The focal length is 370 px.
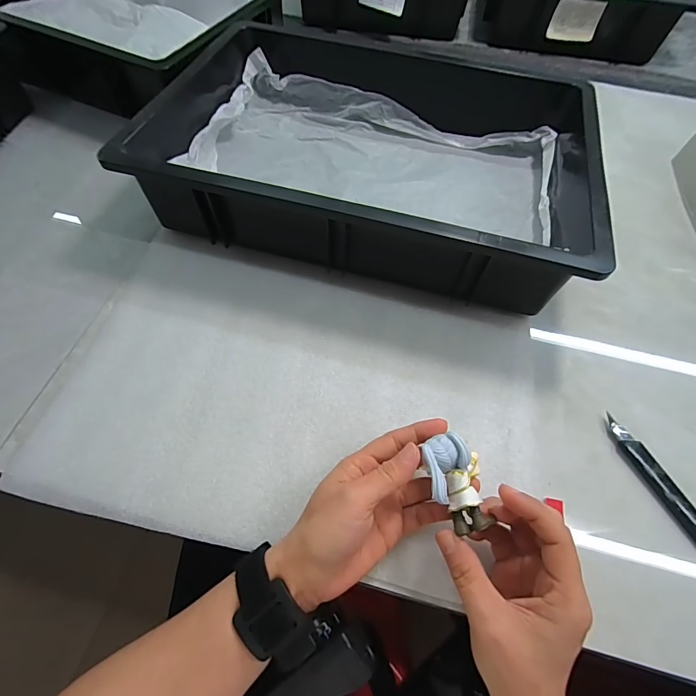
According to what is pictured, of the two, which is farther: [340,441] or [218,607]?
[340,441]

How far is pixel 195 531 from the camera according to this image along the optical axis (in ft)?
0.893

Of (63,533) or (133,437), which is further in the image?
(63,533)

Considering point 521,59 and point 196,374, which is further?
point 521,59

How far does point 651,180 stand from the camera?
1.651 ft

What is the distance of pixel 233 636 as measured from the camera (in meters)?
0.221

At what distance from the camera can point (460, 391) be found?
33.4 centimetres

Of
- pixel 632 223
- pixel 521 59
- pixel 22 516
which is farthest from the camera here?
pixel 22 516

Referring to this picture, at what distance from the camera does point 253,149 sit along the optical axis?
1.580 feet

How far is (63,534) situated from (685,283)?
1751mm

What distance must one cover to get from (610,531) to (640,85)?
28.61 inches

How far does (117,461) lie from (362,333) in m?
0.232

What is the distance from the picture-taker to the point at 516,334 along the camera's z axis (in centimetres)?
36.3

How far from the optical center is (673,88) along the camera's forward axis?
2.012 feet

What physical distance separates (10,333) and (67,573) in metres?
1.372

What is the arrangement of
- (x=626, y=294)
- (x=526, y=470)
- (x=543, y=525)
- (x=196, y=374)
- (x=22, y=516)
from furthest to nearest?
(x=22, y=516) > (x=626, y=294) > (x=196, y=374) > (x=526, y=470) > (x=543, y=525)

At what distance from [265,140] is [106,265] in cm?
25.6

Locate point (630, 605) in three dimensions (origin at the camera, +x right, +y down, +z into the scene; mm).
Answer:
(200, 183, 266)

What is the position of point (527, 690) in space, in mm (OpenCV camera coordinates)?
(96, 184, 201)

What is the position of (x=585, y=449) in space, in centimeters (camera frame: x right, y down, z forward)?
(20.1, 8.6, 31.8)

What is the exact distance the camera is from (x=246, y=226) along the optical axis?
1.277 ft

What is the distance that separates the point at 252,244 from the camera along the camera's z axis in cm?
40.1

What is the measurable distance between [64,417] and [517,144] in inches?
23.18
